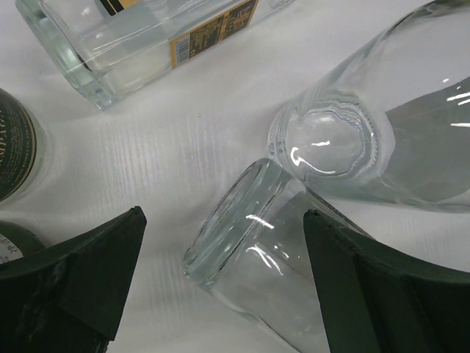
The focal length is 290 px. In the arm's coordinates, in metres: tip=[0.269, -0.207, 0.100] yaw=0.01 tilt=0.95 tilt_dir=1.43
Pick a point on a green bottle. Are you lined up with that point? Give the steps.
Green bottle: at (18, 243)
Where the gripper would land if lowered straight down: (207, 209)
Offset right in the image ≈ -0.120 m
Offset up in the image ≈ -0.018 m
Image right, in the arm's axes = (cos(yaw), sin(yaw)) = (cos(0.01), sin(0.01)) = (1.000, 0.010)
Image up, in the arm's axes = (-sin(yaw), cos(yaw)) = (-0.010, 1.000)
Move = offset right · image right + offset up · image up = -0.120 · (1.000, 0.010) + (-0.018) · (-0.010, 1.000) = (-0.120, -0.019) m
Goal = tip + move = (0.269, -0.207) + (-0.120, -0.019) = (0.149, -0.226) m
Distance to move = √((-0.120)² + (-0.019)²) = 0.121 m
Lined up (within 0.02 m)? 0.121 ≥ 0.02, so no
